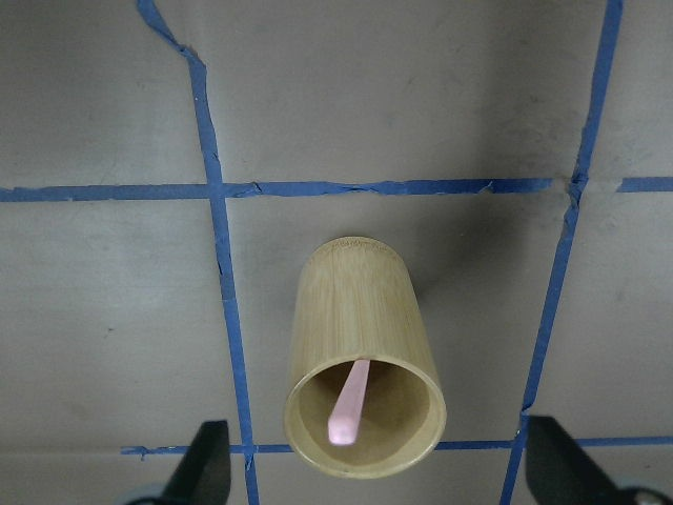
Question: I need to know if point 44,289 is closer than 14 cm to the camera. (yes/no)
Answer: no

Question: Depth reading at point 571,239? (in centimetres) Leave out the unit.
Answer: 33.7

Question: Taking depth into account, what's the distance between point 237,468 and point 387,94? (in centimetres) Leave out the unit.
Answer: 34.9

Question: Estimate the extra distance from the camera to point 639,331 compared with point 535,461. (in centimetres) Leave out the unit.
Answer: 23.6

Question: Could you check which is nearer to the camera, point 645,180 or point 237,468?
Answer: point 645,180

